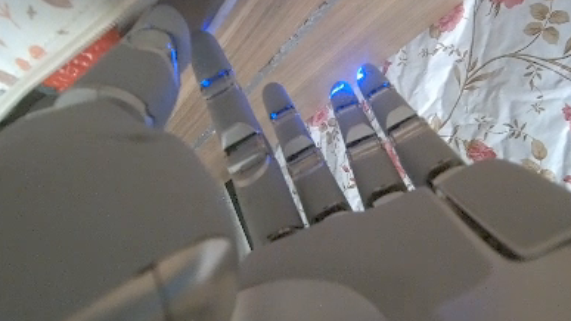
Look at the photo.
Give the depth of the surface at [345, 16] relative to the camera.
12.1 inches
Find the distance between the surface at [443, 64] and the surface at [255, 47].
12.3 inches
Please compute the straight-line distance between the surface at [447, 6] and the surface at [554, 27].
4.9 inches
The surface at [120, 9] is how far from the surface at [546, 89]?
17.6 inches
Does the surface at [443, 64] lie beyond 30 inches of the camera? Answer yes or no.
no
